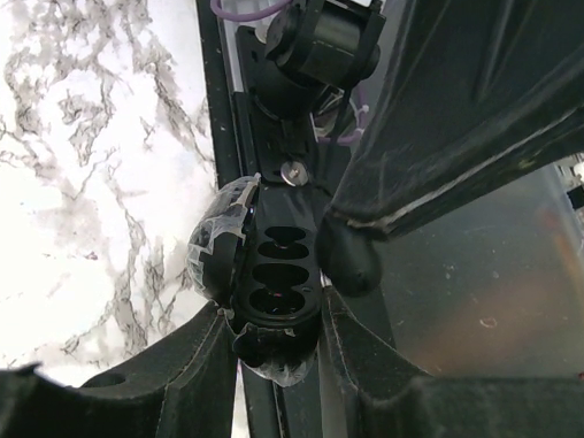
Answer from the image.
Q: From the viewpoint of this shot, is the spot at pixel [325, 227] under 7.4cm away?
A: no
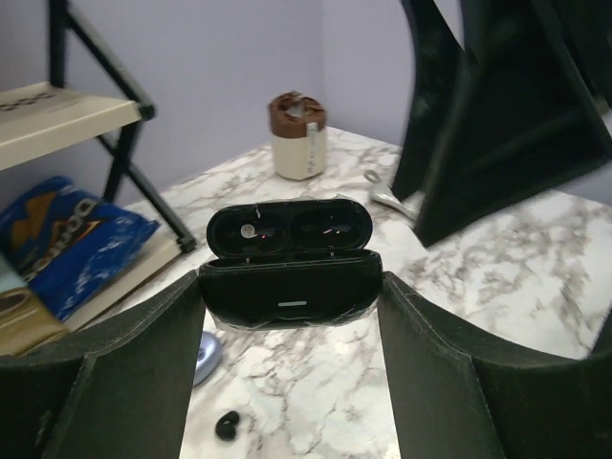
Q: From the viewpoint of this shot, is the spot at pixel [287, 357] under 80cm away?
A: yes
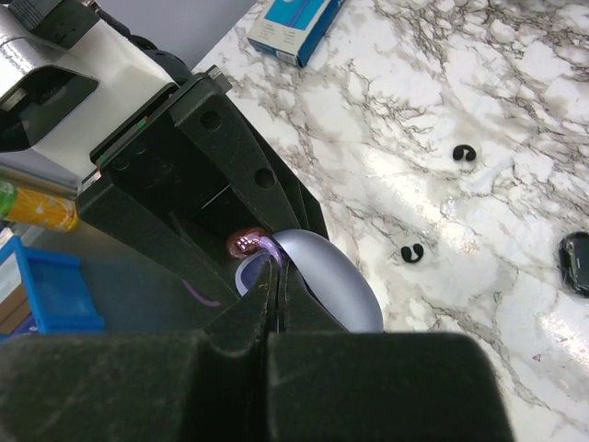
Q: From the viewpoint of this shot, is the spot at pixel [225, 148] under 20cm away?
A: yes
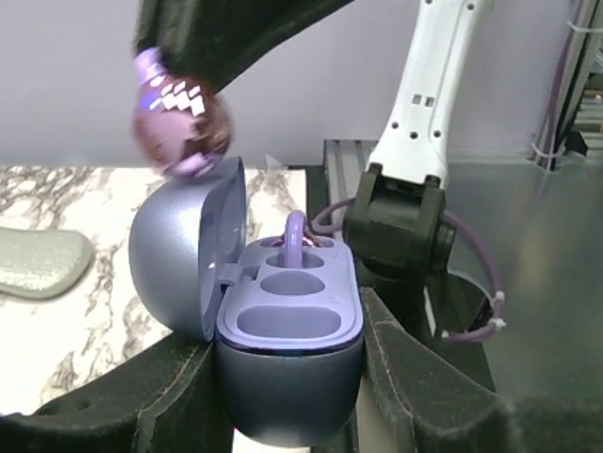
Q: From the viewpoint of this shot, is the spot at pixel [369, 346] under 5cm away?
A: no
